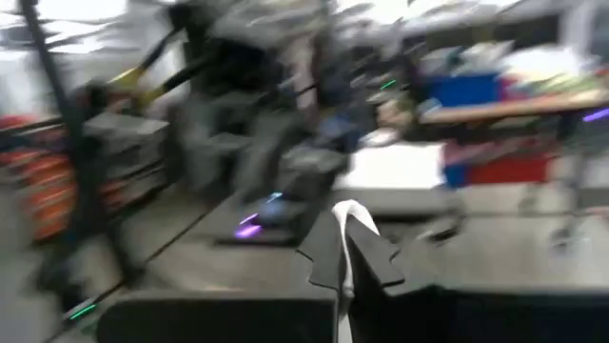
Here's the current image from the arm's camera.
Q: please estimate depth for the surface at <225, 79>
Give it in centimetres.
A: 22.0 centimetres
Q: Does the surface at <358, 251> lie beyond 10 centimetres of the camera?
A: no
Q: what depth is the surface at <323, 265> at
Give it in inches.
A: 2.7 inches
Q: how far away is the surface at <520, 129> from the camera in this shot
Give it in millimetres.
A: 2020 millimetres
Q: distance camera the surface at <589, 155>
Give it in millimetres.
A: 1798 millimetres
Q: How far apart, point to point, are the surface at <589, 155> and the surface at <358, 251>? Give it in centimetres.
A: 237.8 centimetres
